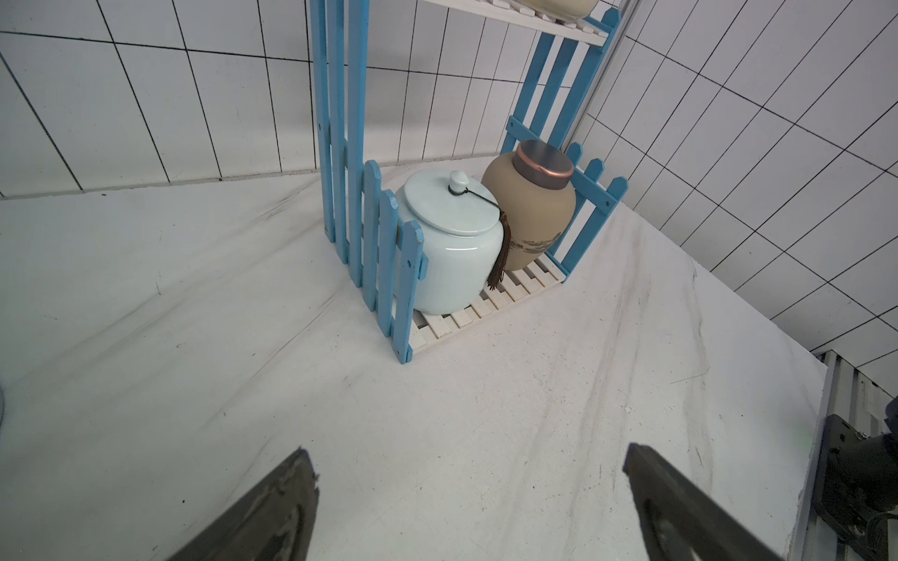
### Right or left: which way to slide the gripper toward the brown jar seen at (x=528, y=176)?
right

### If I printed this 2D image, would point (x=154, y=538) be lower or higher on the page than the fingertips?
lower

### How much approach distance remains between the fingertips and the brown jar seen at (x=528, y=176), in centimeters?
30.2

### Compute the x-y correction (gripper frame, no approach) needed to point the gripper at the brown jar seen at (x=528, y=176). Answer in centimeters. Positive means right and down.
7.3, -2.7

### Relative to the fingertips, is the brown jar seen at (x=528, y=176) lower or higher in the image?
higher

